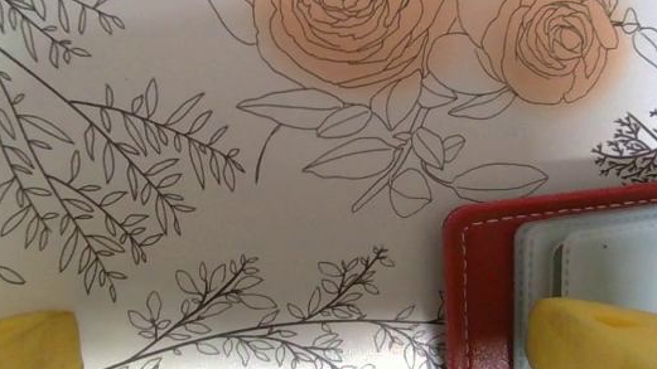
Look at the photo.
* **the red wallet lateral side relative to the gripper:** right
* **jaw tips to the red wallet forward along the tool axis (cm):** 0.8
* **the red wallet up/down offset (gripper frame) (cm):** 1.4 up
